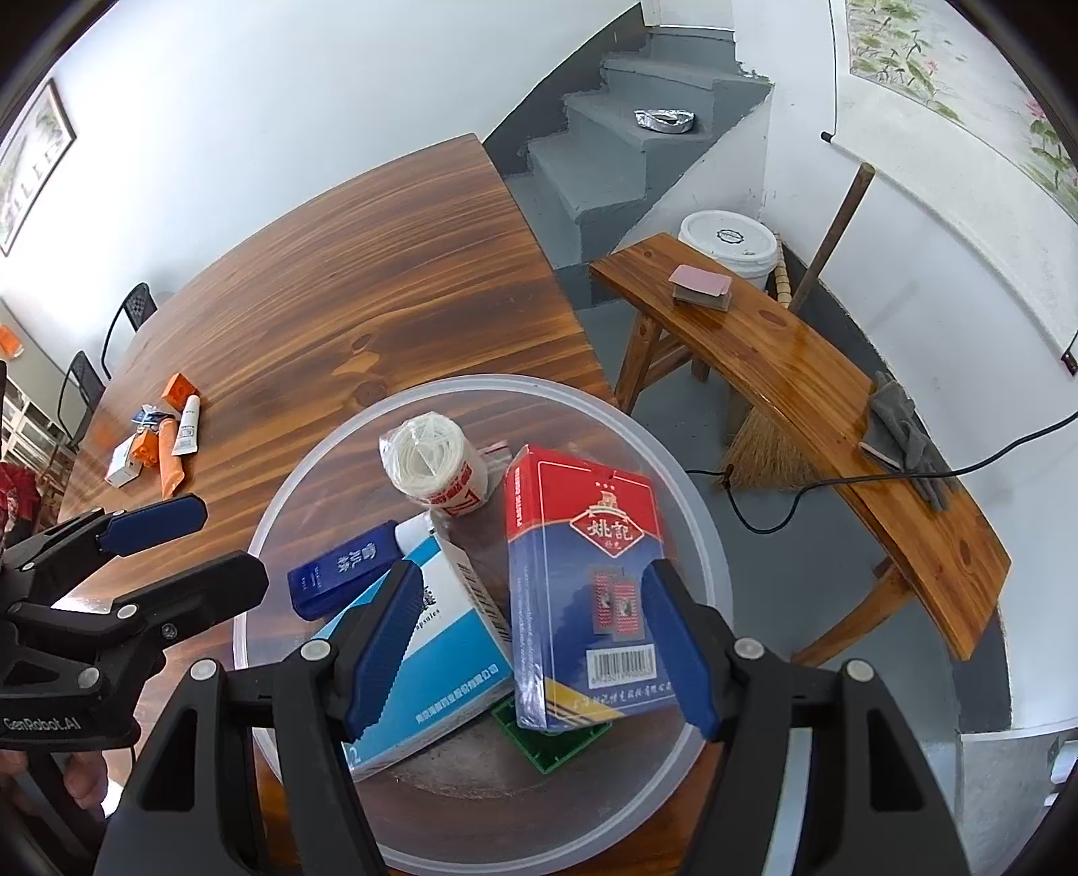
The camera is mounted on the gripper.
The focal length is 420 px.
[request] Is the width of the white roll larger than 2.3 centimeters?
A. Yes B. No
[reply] A.
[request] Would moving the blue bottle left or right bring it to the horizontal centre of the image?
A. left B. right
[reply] B.
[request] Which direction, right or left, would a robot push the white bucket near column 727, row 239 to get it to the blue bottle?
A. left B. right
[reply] A.
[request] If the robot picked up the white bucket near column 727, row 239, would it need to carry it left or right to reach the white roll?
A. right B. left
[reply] B.
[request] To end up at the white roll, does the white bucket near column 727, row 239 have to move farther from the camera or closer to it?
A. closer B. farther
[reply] A.
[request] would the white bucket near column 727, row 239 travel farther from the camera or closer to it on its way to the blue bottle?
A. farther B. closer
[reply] B.
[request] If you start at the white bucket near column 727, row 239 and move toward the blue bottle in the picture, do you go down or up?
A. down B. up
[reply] A.
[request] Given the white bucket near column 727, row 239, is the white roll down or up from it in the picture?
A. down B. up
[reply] A.
